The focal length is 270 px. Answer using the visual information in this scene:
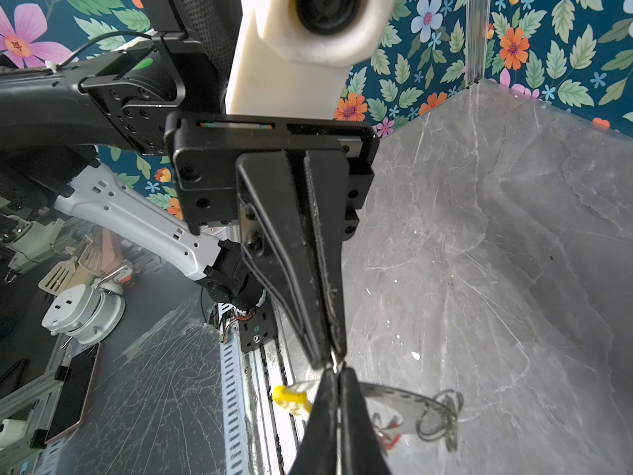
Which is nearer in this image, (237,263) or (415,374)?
(415,374)

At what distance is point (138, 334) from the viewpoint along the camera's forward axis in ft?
2.103

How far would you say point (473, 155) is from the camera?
555 mm

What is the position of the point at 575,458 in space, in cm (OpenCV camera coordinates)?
(28.0, 22.4, 27.2)

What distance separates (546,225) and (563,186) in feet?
0.296

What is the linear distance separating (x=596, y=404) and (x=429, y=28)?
2.513ft

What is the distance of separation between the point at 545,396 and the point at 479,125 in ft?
1.751

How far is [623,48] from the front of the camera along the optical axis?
1.328 feet

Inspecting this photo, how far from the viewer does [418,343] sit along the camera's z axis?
398 millimetres

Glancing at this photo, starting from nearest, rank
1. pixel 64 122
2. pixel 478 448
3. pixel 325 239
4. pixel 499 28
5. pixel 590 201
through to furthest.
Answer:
pixel 325 239 < pixel 64 122 < pixel 478 448 < pixel 590 201 < pixel 499 28

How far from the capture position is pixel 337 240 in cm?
11.1

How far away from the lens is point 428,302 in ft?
1.394

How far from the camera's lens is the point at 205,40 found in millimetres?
149

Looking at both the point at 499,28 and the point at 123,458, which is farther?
the point at 499,28

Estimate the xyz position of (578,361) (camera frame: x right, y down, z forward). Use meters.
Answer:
(0.327, 0.146, 0.310)

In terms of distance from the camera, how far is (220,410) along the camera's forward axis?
464 millimetres

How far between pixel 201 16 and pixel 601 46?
686 millimetres

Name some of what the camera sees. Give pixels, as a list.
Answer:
- keyring (399,397)
